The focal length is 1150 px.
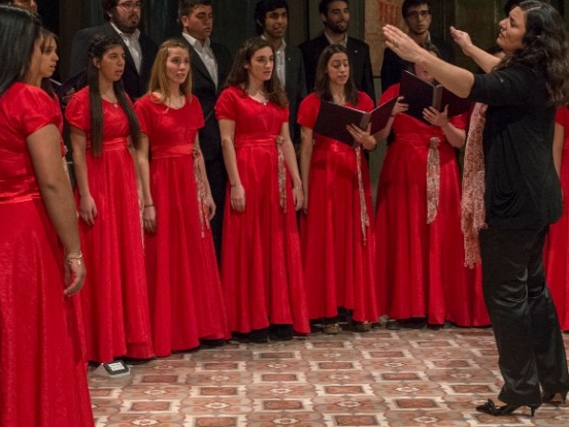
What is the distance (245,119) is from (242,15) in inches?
100

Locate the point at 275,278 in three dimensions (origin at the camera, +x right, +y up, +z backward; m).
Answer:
(-0.05, -0.34, -6.04)

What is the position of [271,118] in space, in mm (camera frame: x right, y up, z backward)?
(-67, 497, -6012)

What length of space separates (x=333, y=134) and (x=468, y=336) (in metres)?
1.28

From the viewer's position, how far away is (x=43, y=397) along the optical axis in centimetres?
317

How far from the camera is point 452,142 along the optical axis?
20.0 ft

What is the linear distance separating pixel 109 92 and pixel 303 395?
168 cm

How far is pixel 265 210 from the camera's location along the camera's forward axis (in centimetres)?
602

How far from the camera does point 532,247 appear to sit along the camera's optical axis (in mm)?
4550

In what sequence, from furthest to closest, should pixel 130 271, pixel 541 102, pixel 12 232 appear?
1. pixel 130 271
2. pixel 541 102
3. pixel 12 232

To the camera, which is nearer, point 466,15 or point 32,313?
point 32,313

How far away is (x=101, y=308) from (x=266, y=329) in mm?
1061

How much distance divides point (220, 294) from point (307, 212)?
0.71m

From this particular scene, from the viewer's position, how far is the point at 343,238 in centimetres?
625

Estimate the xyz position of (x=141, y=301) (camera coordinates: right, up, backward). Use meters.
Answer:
(-0.67, -0.42, -5.44)

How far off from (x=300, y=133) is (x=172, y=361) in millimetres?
1616

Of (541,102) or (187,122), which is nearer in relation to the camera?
(541,102)

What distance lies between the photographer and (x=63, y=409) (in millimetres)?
3202

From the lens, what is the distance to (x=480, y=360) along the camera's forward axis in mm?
5537

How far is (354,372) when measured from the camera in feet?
17.4

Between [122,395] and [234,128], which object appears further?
[234,128]

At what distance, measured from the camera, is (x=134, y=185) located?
17.8ft

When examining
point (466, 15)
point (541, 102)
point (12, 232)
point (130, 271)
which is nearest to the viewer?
point (12, 232)
